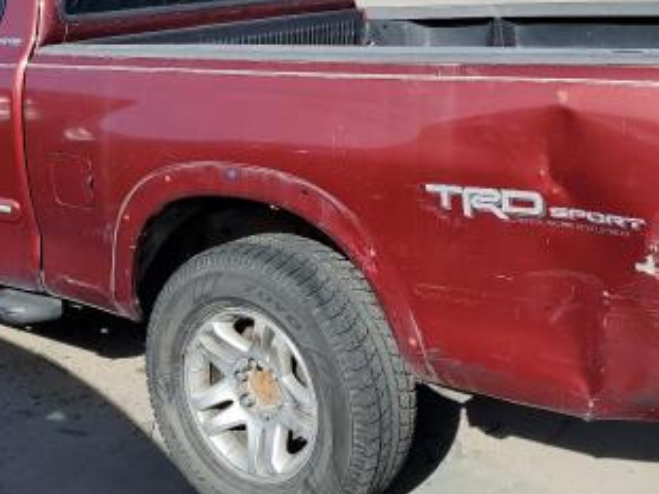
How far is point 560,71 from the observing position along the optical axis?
234 centimetres

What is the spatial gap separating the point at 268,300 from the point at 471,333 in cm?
61

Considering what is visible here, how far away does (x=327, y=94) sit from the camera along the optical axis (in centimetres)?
272

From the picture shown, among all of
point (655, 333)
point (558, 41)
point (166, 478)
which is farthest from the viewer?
point (558, 41)

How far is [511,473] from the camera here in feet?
11.6

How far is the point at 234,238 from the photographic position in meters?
3.43

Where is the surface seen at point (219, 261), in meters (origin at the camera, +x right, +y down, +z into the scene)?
(-0.33, 0.04, 3.08)

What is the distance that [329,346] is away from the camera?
284 cm

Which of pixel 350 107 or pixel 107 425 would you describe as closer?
pixel 350 107

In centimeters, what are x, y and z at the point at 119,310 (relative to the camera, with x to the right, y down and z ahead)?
(-71, 21, 348)

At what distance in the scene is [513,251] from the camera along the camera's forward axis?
8.18ft

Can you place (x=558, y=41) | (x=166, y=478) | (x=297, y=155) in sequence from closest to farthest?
(x=297, y=155)
(x=166, y=478)
(x=558, y=41)

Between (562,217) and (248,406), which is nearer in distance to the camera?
(562,217)

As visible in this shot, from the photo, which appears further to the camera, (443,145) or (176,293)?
(176,293)

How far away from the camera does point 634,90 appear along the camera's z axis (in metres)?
2.25

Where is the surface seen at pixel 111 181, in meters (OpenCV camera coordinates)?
(-0.69, -0.21, 3.24)

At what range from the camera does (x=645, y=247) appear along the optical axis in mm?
2317

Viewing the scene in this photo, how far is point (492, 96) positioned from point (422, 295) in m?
0.57

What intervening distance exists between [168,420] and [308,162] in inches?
42.5

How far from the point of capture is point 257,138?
286 centimetres

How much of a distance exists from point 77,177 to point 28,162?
9.2 inches

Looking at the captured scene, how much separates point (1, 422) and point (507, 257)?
225 centimetres

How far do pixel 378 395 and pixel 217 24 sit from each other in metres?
1.82
